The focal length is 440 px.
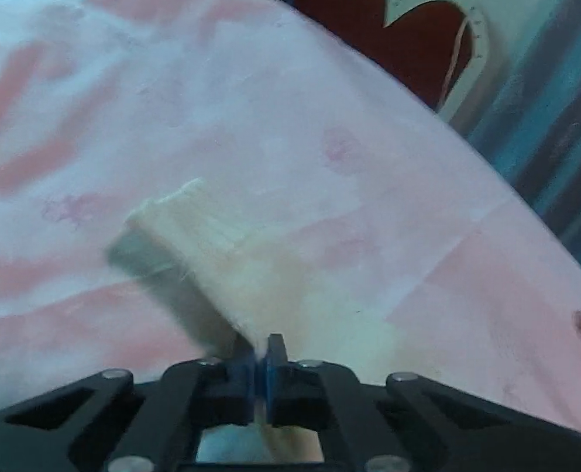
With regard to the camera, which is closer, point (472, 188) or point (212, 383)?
point (212, 383)

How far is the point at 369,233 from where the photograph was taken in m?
0.251

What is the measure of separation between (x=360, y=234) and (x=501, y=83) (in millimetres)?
1387

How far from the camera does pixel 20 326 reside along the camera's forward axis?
0.124 metres

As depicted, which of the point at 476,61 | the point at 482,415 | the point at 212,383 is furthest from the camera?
the point at 476,61

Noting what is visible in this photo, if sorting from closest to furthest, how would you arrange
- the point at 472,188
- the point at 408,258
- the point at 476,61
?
1. the point at 408,258
2. the point at 472,188
3. the point at 476,61

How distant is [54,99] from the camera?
0.647 feet

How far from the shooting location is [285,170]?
0.824 feet

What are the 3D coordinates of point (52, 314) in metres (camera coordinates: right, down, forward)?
(-0.082, 0.027, 0.132)

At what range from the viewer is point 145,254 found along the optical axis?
16.8cm

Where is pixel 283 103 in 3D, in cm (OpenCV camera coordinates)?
(-0.4, -9.2, 29.6)

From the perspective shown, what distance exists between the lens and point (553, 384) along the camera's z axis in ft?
0.791

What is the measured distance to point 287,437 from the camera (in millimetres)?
132

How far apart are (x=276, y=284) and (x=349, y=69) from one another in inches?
10.11

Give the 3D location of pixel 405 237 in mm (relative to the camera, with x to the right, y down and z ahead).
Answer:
(71, 1, 263)

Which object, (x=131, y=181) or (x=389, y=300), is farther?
(x=389, y=300)

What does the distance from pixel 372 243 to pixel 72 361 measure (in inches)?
6.82

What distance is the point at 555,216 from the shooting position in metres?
1.299

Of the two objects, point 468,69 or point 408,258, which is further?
point 468,69

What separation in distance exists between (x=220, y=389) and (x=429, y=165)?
284 millimetres

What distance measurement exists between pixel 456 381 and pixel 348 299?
0.242 ft

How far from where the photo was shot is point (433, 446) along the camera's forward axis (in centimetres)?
7.0

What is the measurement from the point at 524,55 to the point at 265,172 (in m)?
1.378
